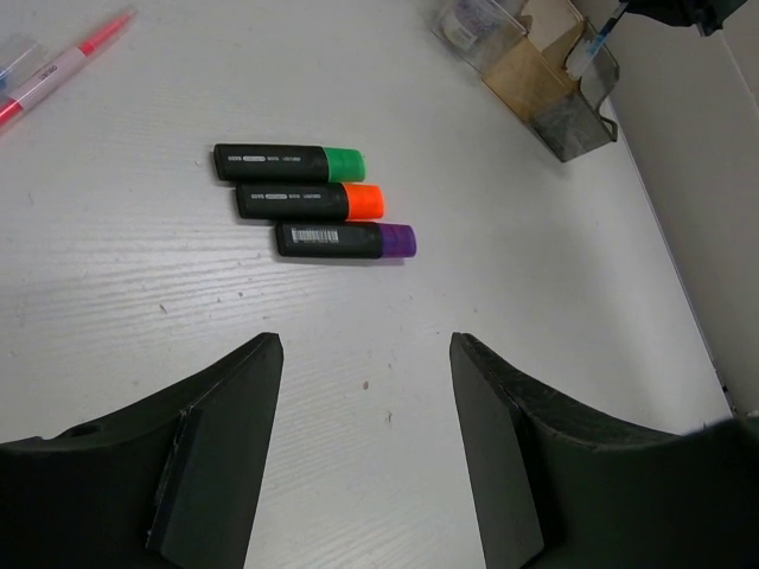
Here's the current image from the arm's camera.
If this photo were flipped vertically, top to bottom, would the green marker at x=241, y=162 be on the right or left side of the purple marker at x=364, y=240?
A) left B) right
A
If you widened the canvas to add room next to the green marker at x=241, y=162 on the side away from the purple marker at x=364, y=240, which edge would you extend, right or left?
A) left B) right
A
